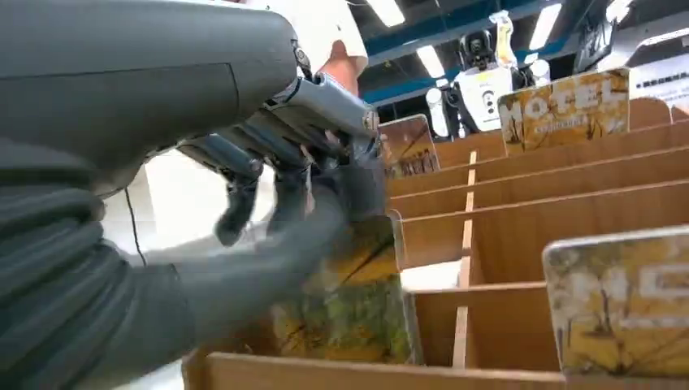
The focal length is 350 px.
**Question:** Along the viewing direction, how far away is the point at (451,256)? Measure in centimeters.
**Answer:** 14.5

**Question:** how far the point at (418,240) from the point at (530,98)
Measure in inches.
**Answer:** 3.3

